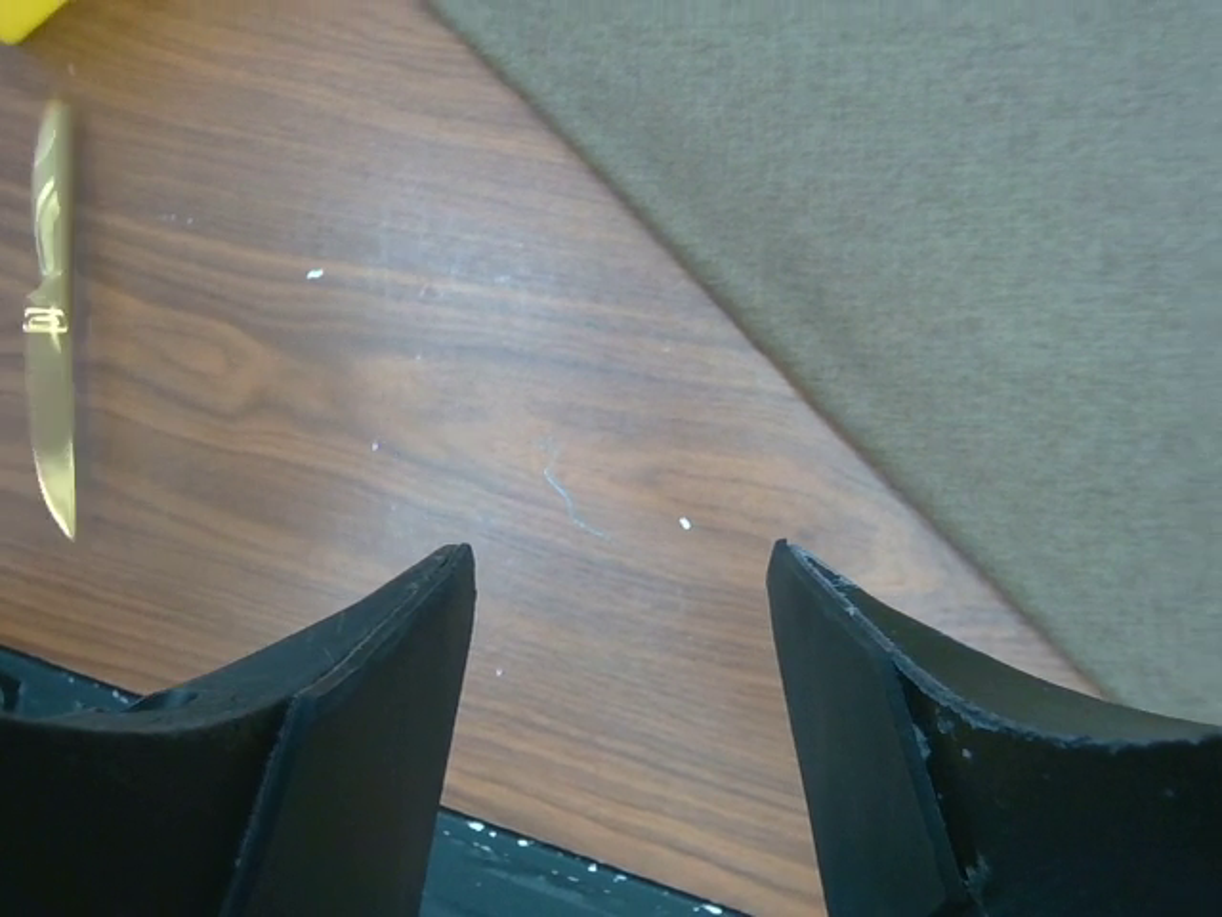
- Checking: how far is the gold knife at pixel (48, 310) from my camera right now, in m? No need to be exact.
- Estimated at 0.38 metres.
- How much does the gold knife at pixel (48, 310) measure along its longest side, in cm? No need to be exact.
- About 21 centimetres.
